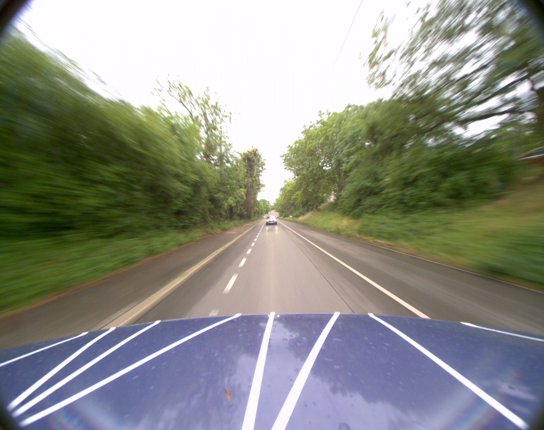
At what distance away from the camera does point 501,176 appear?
8158 millimetres

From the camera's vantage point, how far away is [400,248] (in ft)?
28.1

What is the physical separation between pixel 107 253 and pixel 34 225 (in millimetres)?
1635

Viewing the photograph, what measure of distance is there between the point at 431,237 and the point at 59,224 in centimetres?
1229

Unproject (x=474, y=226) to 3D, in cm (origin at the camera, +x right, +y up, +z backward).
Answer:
(752, -35, -714)

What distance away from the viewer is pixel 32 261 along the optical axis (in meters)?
3.88

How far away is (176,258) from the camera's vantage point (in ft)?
22.9

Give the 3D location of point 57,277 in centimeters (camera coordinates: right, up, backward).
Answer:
(-415, -115, -367)

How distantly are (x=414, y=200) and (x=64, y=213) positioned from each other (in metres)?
13.3

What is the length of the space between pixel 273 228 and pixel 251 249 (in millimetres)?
13046

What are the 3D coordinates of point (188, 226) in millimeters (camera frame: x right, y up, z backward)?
(-4923, -555, -11121)

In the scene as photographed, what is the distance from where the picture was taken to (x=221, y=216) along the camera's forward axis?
65.3 ft

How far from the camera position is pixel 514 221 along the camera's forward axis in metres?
6.30

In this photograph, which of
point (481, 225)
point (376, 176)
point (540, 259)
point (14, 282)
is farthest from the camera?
point (376, 176)

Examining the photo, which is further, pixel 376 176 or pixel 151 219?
pixel 376 176

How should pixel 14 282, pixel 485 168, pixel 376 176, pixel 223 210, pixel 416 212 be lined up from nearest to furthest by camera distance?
pixel 14 282, pixel 485 168, pixel 416 212, pixel 376 176, pixel 223 210

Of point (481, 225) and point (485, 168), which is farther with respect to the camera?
point (485, 168)

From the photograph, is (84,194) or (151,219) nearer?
(84,194)

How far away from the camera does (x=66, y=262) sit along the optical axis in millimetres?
4210

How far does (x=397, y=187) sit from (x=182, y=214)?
11.9 meters

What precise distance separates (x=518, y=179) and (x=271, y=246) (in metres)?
11.2

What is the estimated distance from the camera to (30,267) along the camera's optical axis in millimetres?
3716

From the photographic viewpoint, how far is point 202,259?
704 cm
